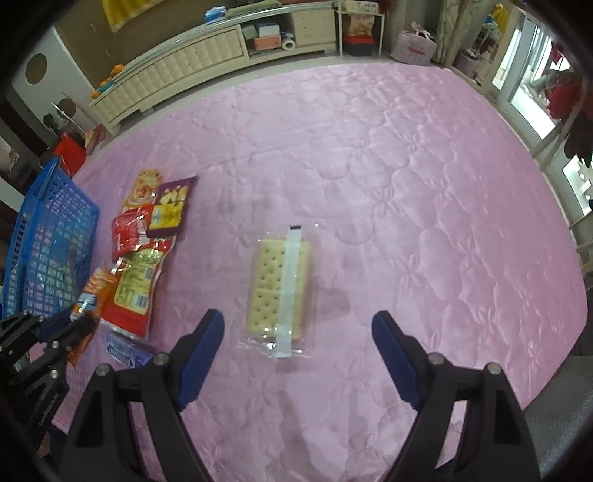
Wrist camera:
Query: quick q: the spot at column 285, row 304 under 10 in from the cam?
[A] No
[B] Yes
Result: B
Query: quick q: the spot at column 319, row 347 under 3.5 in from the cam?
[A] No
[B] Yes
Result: A
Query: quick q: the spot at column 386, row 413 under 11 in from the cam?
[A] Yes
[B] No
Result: A
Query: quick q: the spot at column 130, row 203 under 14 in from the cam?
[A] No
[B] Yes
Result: B
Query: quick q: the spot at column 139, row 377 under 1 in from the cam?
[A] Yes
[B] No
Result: B
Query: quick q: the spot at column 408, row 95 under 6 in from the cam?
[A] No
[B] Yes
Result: A
